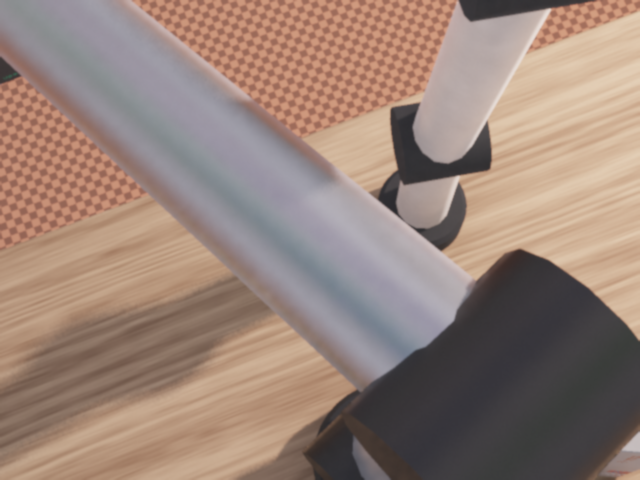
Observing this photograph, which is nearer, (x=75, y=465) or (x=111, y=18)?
(x=111, y=18)

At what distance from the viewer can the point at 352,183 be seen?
58.2 centimetres

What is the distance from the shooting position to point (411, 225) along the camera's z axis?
1.02 metres

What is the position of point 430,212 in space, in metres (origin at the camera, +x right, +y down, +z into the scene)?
(0.088, -0.022, 0.977)

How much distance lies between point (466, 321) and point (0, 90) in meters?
1.74

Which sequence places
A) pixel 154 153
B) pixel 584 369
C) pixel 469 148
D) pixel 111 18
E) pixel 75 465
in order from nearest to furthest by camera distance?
pixel 584 369
pixel 154 153
pixel 111 18
pixel 469 148
pixel 75 465

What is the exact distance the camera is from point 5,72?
1037mm

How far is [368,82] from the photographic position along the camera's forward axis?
2.11 metres

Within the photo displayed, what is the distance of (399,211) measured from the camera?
101.6cm

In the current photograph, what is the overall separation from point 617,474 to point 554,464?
1.708ft

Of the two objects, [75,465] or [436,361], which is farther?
[75,465]

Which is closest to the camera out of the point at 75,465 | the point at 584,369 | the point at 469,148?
the point at 584,369

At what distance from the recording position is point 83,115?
25.31 inches

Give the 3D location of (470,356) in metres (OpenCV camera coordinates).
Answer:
(0.061, 0.047, 0.497)

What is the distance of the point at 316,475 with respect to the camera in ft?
3.17

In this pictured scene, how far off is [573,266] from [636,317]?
0.221 ft

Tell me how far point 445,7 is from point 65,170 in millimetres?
718

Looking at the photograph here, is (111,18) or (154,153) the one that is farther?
(111,18)

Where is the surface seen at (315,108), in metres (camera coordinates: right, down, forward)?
(-0.008, -0.226, 2.101)

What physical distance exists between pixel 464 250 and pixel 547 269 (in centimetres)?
54.3

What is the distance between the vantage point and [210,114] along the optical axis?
1.968 ft

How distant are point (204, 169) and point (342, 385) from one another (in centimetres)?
46.4

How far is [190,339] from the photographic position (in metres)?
1.03
